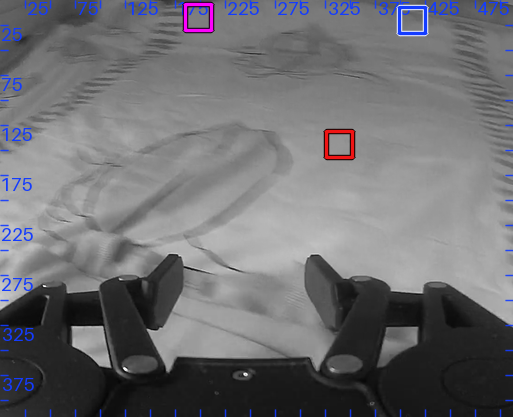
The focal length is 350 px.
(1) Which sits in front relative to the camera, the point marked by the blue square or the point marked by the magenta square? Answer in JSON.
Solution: {"answer": "point marked by the blue square"}
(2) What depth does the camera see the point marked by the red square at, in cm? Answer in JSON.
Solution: {"answer_cm": 44.7}
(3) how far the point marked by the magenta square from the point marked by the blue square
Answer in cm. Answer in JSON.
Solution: {"answer_cm": 61.3}
